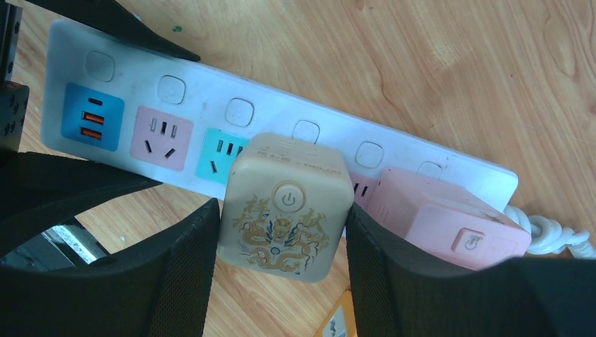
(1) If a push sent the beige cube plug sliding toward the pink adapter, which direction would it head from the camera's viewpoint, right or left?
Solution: right
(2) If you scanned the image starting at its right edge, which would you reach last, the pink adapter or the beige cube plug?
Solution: the beige cube plug
